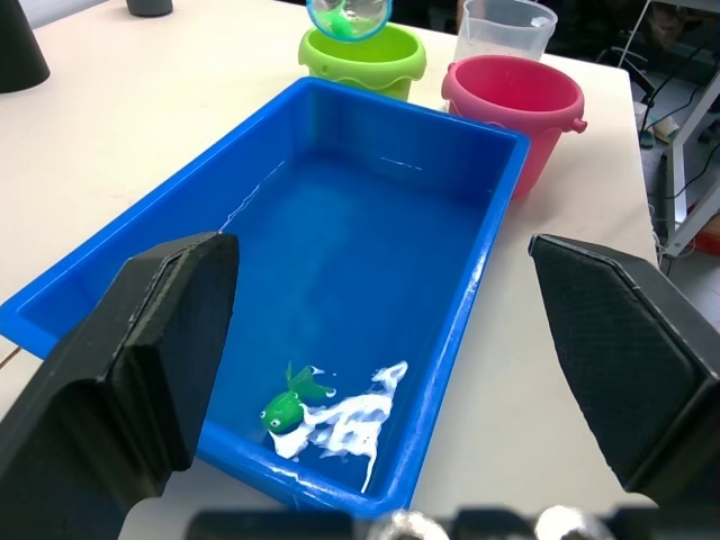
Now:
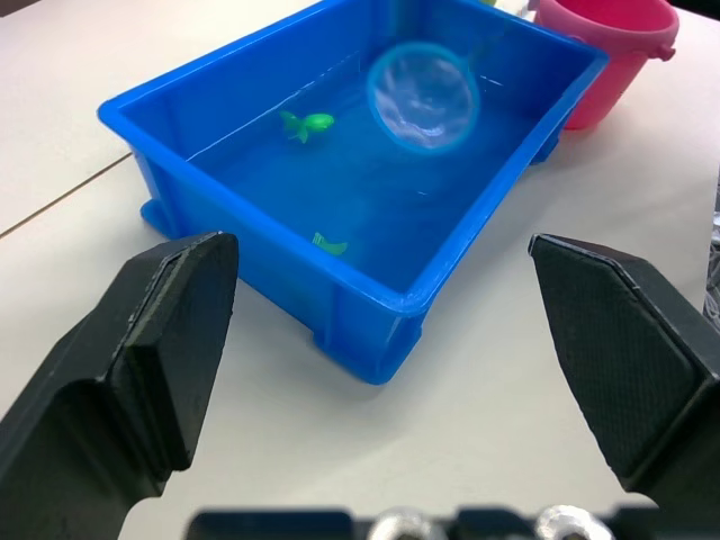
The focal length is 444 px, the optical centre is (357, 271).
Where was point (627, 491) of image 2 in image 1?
on the gripper
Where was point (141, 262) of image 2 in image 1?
on the gripper
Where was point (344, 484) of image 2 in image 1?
out of view
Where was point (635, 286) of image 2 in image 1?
on the gripper
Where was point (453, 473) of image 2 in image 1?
out of view
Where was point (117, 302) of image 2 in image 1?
on the gripper
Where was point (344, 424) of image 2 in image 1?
out of view
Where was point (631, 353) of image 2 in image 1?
on the gripper
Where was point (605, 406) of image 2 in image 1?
on the gripper
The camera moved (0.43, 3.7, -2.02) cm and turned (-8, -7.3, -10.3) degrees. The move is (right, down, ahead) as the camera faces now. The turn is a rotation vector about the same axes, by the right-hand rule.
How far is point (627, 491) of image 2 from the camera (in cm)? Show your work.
Same point in image 1: it moves with the camera, so can't triangulate
Estimated depth ≈ 6.7 cm
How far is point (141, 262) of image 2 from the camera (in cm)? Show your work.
Same point in image 1: it moves with the camera, so can't triangulate
Estimated depth ≈ 6.9 cm
